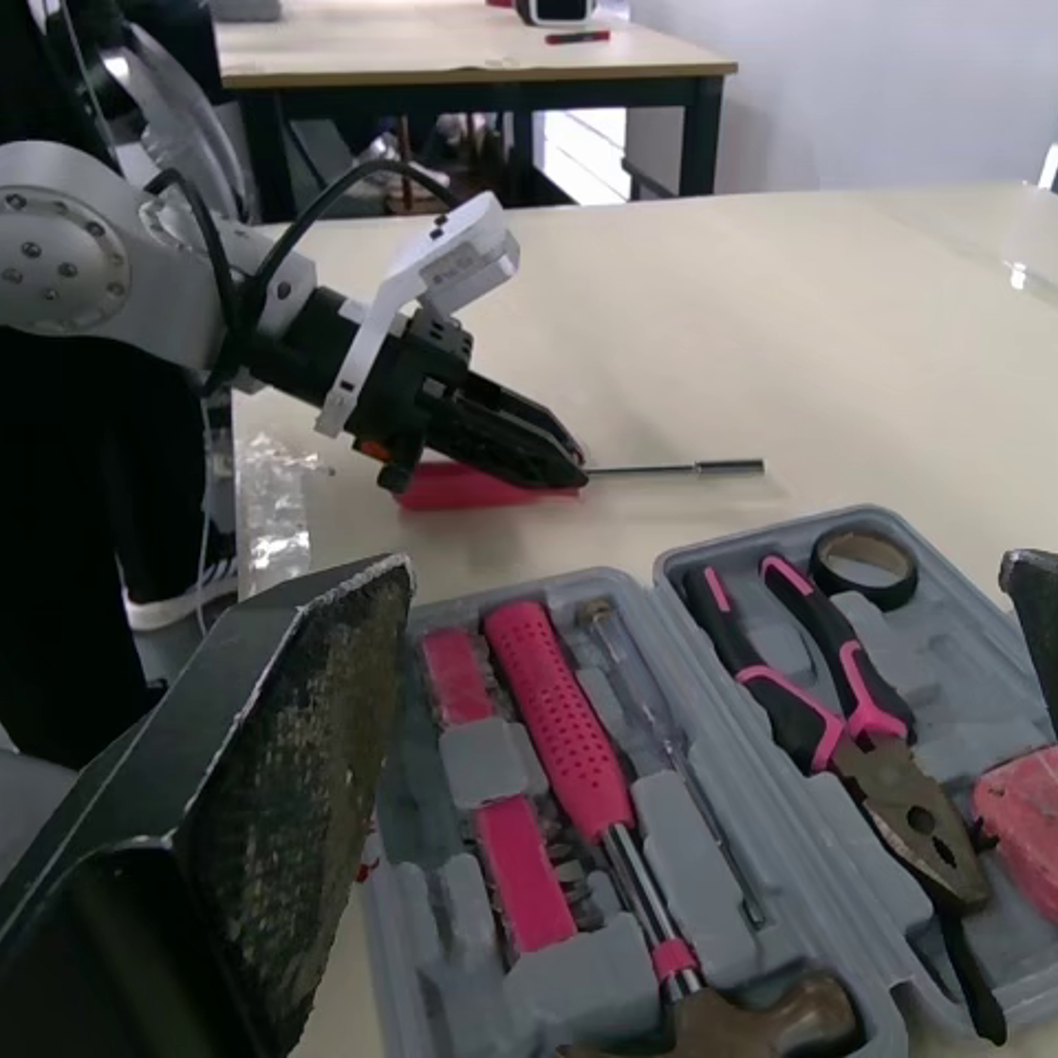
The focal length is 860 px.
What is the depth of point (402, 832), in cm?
24.9
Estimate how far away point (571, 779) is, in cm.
26.4
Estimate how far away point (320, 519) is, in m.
0.389
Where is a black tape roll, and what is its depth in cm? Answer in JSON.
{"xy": [873, 549], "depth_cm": 36.8}
